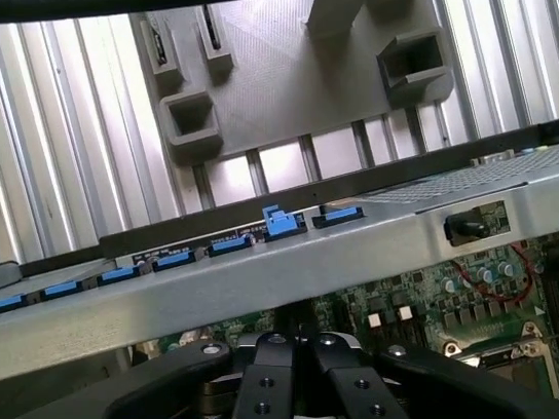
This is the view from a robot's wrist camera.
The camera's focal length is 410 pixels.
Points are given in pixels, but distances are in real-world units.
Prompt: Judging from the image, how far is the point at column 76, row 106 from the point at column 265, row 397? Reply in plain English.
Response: distance from the point at column 76, row 106 to the point at column 265, row 397 is roughly 270 mm

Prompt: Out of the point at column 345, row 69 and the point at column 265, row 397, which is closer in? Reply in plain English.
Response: Weighing the point at column 345, row 69 against the point at column 265, row 397 for camera distance, the nearer is the point at column 265, row 397.

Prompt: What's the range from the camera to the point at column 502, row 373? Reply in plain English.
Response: The camera is separated from the point at column 502, row 373 by 280 mm.

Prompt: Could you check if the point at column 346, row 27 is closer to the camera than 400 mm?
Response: yes

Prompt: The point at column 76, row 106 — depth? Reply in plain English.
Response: The point at column 76, row 106 sits 282 mm from the camera.

